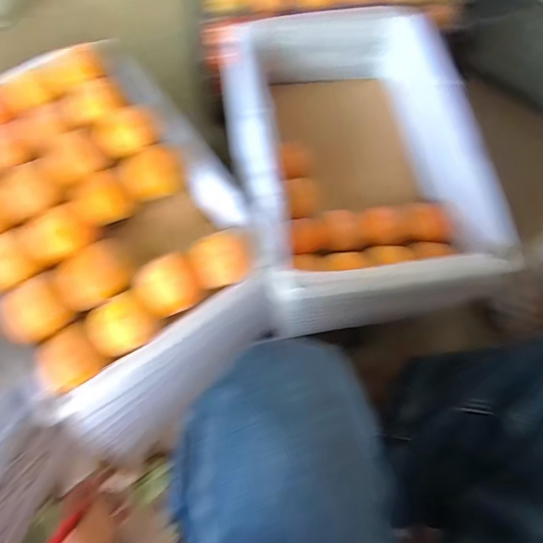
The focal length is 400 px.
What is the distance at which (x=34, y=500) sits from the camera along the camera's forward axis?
1.870 ft

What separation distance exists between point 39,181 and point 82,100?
0.402 feet

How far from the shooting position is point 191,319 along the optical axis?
43.5 cm

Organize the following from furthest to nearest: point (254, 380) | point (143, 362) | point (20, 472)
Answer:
point (20, 472)
point (143, 362)
point (254, 380)

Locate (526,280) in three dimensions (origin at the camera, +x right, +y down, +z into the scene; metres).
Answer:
(0.359, 0.012, 0.577)

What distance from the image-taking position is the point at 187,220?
0.506m

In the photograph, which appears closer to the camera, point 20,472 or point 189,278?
point 189,278

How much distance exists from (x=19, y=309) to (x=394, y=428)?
455 millimetres

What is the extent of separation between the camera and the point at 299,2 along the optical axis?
608mm

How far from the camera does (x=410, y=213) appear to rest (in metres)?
0.559

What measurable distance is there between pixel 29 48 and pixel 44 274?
68.9cm

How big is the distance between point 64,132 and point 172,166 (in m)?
0.135

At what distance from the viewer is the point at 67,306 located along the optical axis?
0.420 m

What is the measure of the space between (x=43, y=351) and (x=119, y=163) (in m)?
0.229

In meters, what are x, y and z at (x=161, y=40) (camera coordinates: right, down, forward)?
(-0.254, -0.533, 0.917)

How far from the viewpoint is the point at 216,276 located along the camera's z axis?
0.450 meters

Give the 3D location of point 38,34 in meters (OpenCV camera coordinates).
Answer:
(-0.495, -0.503, 0.838)

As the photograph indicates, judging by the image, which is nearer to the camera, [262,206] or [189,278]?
[189,278]

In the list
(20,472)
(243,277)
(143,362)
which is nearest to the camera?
(143,362)

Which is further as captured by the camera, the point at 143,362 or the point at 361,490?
the point at 143,362

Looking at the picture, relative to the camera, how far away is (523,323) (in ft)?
1.938

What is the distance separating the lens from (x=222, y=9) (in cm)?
60.1

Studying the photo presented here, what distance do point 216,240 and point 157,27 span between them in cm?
71.9
